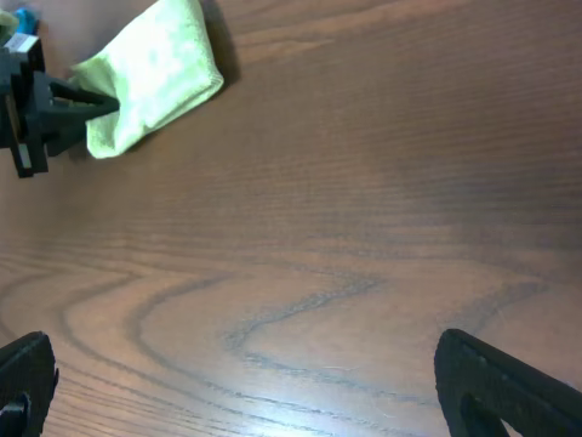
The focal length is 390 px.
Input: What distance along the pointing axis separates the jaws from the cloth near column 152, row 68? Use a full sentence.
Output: Ignoring sideways offset, the cloth near column 152, row 68 is ahead of the fingertips along the gripper's pointing direction by 30.1 centimeters.
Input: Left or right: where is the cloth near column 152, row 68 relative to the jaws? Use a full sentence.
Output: Aligning the TCP with the cloth near column 152, row 68 requires a shift to the left.
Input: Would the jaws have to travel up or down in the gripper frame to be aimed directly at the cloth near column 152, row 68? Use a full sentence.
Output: In the tool frame, pointing straight at the cloth near column 152, row 68 requires the gripper to move up.
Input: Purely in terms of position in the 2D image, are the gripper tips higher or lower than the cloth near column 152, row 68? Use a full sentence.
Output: In the 2D image, the gripper tips appear lower than the cloth near column 152, row 68.
